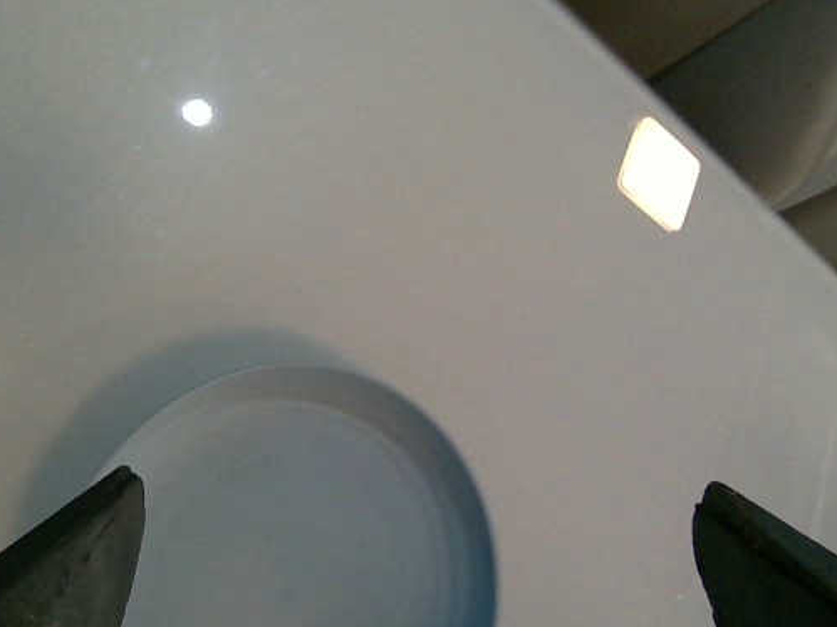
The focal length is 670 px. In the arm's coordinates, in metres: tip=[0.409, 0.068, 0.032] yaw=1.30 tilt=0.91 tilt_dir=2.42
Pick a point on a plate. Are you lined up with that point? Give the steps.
Plate: at (465, 523)
Spot straight below the gripper: (125, 520)
Gap right in the image ≈ 0.150 m
Gap up in the image ≈ 0.002 m
Image right, in the arm's axes = (cos(yaw), sin(yaw)) = (cos(1.30), sin(1.30)) = (0.267, 0.964)
Image up, in the arm's axes = (-sin(yaw), cos(yaw)) = (-0.964, 0.267)
Move = gap right × image right + gap up × image up = 0.150 × (0.267, 0.964) + 0.002 × (-0.964, 0.267) = (0.038, 0.145) m
Target = tip + move = (0.409, 0.068) + (0.038, 0.145) = (0.447, 0.213) m
Distance to move = √(0.038² + 0.145²) = 0.150 m
Lined up (within 0.02 m)? 0.150 ≥ 0.02, so no
